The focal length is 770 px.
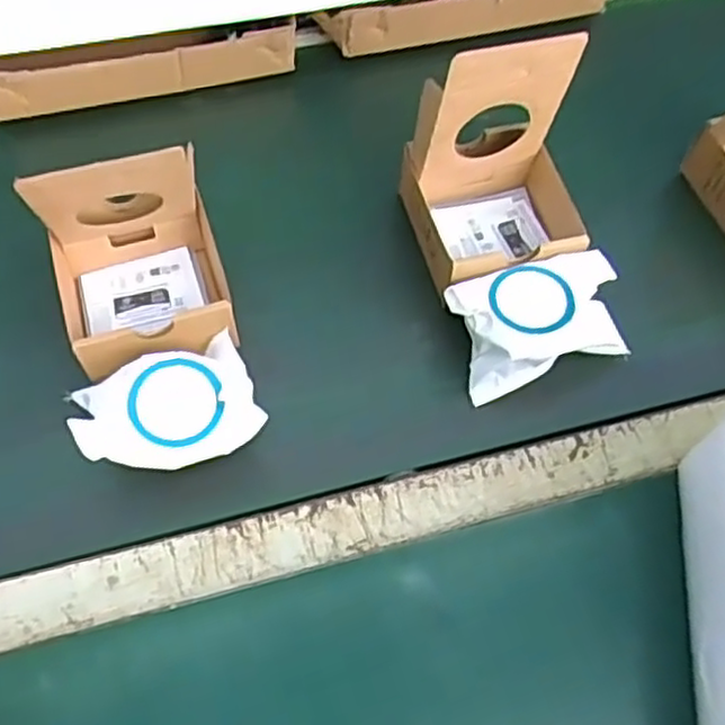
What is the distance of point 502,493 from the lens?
46.0 centimetres

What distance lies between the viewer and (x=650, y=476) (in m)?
0.465

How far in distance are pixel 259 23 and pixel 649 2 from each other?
0.346 m

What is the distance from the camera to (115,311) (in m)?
0.503

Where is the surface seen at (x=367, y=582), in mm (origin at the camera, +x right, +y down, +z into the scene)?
(3, 121, 423)

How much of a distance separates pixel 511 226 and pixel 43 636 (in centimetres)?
39.8

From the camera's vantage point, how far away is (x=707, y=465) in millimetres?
420

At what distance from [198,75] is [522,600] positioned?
45.4cm

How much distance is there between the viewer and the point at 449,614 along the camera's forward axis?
1.377 feet

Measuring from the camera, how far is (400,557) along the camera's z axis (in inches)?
16.98

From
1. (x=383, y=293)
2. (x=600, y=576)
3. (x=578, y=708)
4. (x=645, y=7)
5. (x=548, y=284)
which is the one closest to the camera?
(x=578, y=708)

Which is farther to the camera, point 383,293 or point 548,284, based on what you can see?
point 383,293

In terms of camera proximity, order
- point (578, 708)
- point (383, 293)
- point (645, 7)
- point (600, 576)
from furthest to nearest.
point (645, 7) → point (383, 293) → point (600, 576) → point (578, 708)

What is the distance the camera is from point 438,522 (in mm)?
449

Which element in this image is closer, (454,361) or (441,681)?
(441,681)

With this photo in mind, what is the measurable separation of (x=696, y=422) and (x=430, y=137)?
0.249 metres

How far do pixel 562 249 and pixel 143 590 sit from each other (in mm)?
332

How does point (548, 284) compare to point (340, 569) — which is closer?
point (340, 569)

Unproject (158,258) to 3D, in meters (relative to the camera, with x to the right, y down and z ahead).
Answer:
(-0.140, -0.071, 0.527)

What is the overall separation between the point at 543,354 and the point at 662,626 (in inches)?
6.75

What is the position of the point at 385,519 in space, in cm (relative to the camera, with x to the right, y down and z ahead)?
(1.3, 9.2, 44.8)

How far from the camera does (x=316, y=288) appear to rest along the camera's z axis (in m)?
0.555

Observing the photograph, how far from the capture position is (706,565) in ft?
1.339
